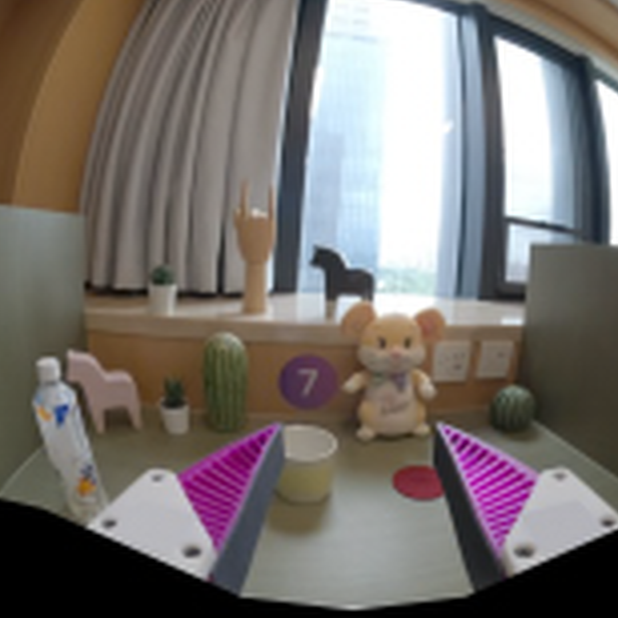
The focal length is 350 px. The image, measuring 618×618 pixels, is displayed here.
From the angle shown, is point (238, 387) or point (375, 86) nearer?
point (238, 387)

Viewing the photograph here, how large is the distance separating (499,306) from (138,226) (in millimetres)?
1159

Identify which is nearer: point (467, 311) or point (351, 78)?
point (467, 311)

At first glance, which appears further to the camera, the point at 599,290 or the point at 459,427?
the point at 459,427

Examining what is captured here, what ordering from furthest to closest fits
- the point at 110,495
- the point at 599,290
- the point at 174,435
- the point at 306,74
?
the point at 306,74, the point at 174,435, the point at 599,290, the point at 110,495

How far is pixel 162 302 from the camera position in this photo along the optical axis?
26.51 inches

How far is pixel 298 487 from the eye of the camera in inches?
16.73

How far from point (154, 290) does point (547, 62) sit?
78.29 inches

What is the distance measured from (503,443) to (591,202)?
1429mm

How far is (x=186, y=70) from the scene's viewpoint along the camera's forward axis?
832mm

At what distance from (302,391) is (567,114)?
5.827 ft

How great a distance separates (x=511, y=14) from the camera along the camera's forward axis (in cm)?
96.0

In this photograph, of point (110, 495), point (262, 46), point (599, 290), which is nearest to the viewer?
point (110, 495)

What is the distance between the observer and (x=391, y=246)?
1302 mm

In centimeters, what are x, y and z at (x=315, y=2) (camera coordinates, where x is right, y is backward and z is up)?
(-2.8, -98.9, 121.3)

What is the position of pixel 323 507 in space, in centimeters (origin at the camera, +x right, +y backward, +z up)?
(1.1, -43.3, -27.7)

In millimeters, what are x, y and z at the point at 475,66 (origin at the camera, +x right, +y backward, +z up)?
(672, -1094, 1031)

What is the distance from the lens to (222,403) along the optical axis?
1.986 ft

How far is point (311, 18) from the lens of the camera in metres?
1.006

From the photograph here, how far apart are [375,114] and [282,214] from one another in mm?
558

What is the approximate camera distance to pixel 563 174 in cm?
123.3

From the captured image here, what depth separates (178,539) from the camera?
7.0cm

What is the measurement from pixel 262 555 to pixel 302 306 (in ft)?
2.034
